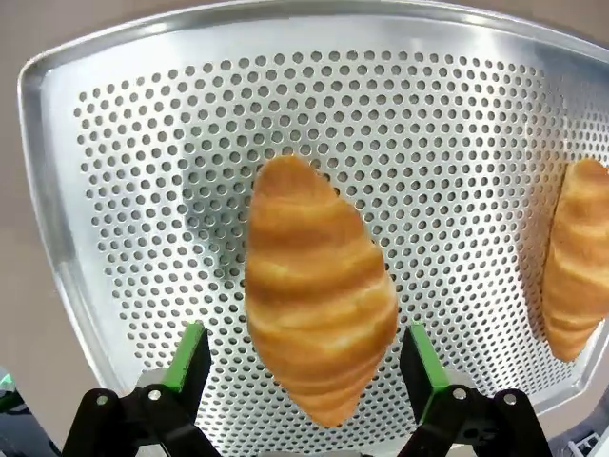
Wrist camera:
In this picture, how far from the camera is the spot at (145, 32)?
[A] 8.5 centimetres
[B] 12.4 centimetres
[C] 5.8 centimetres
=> B
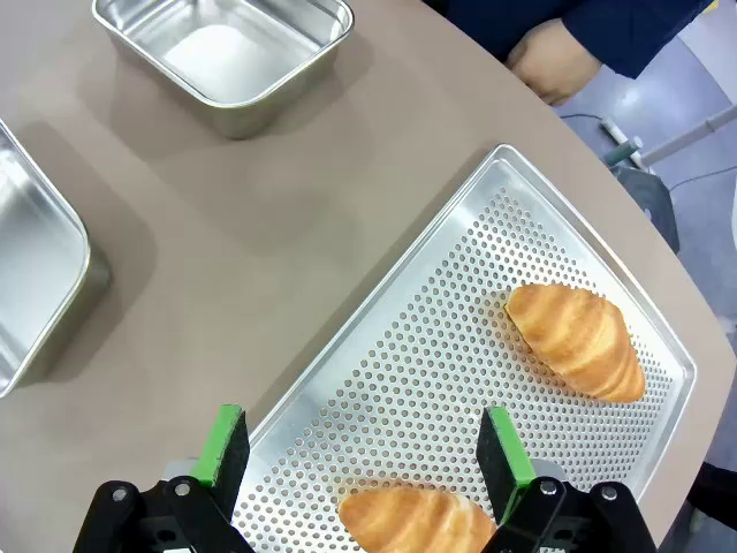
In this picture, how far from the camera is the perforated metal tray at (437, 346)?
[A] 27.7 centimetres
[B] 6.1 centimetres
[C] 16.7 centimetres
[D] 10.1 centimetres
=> A
